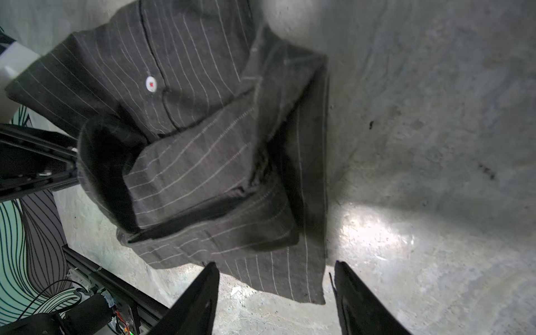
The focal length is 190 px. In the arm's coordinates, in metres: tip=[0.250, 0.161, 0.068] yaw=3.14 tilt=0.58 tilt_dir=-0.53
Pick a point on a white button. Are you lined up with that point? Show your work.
White button: pixel (149, 81)
Going straight down, the gripper lands at: (312, 219)
Gap right in the picture ≈ -0.128 m
Gap up in the picture ≈ 0.102 m
Picture right, in the arm's axes = (cos(yaw), sin(yaw)) = (cos(3.14), sin(3.14)) = (-1.000, 0.002)
Picture up, in the arm's axes = (-sin(yaw), cos(yaw)) = (-0.002, -1.000)
Move = gap right * picture right + gap up * picture up = -0.128 * (-1.000, 0.002) + 0.102 * (-0.002, -1.000) = (0.128, -0.102) m
New position = tip + move = (0.250, 0.161) + (0.128, -0.102) = (0.378, 0.059) m
Length of the move = sqrt(0.128^2 + (-0.102)^2) = 0.164 m
Lined up (within 0.02 m)? 0.164 >= 0.02, so no
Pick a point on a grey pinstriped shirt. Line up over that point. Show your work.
Grey pinstriped shirt: pixel (179, 147)
Going straight down, the gripper lands at: (312, 219)
Gap right in the picture ≈ -0.081 m
Gap up in the picture ≈ 0.055 m
Picture right, in the arm's axes = (cos(yaw), sin(yaw)) = (cos(3.14), sin(3.14)) = (-1.000, 0.002)
Picture up, in the arm's axes = (-sin(yaw), cos(yaw)) = (-0.002, -1.000)
Move = gap right * picture right + gap up * picture up = -0.081 * (-1.000, 0.002) + 0.055 * (-0.002, -1.000) = (0.081, -0.055) m
New position = tip + move = (0.250, 0.161) + (0.081, -0.055) = (0.331, 0.106) m
Length of the move = sqrt(0.081^2 + (-0.055)^2) = 0.098 m
Lined up before the move (within 0.02 m)? 0.098 >= 0.02, so no
